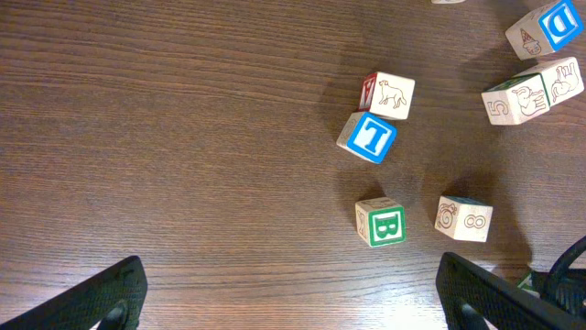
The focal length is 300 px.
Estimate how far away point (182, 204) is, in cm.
24.4
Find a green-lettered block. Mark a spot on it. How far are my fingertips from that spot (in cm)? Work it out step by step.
Where the fingertips would meet: at (291, 271), depth ≈ 9.5 cm
Green-lettered block: at (381, 228), depth ≈ 23.4 cm
Ahead = object depth - fingertip depth = 23.4 - 9.5 = 13.9 cm
Right of the fingertips ≈ 6.9 cm
Down from the fingertips ≈ 1.6 cm
Straight-line distance = √(ahead² + right² + down²) = √(13.9² + 6.9² + 1.6²) = 15.6 cm
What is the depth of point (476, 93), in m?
0.261
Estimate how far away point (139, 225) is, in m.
0.242
